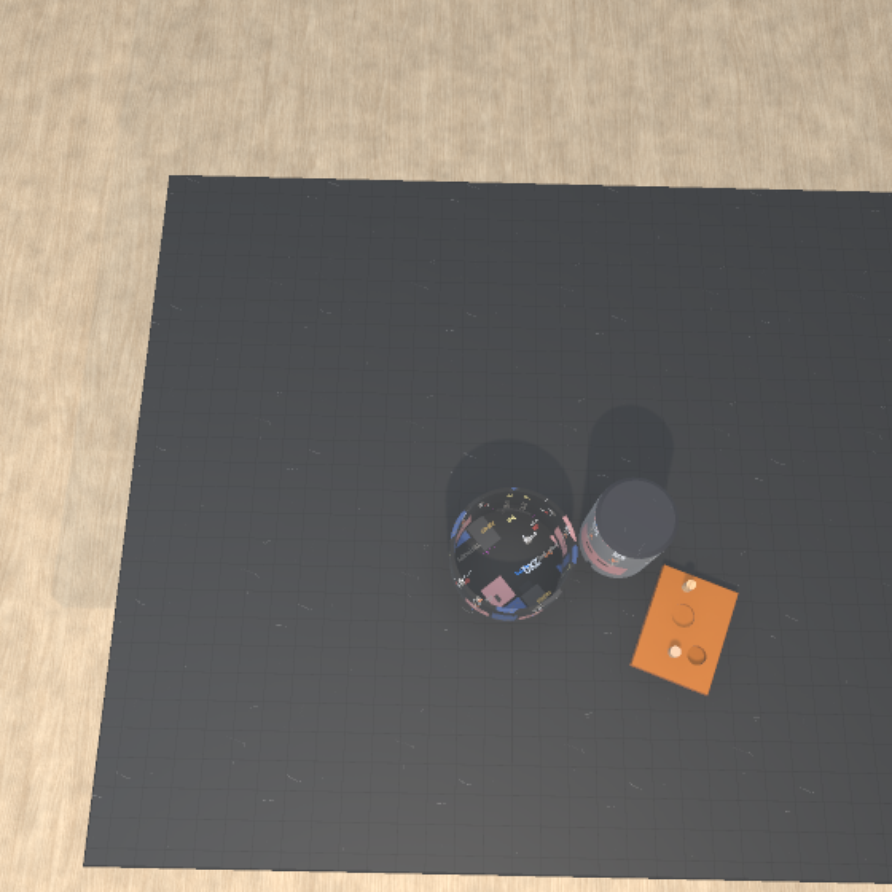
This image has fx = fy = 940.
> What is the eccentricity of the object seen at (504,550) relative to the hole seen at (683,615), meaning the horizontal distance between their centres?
17.5 cm
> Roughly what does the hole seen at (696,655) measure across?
1.8 cm
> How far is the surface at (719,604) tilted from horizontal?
0 degrees
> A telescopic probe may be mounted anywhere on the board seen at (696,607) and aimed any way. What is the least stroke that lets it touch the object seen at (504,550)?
8.5 cm
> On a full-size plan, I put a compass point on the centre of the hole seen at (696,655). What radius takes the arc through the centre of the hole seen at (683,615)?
3.9 cm
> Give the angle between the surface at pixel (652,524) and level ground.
0 degrees
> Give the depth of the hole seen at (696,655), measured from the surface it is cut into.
0.8 cm
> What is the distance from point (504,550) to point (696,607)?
19.3 cm
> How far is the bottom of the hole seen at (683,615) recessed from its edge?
0.5 cm
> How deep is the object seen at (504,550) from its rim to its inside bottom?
6.9 cm
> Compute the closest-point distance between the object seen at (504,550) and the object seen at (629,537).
1.5 cm
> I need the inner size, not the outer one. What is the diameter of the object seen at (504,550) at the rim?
10.9 cm
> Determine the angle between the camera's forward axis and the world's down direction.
17 degrees
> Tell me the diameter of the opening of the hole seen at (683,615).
2.2 cm
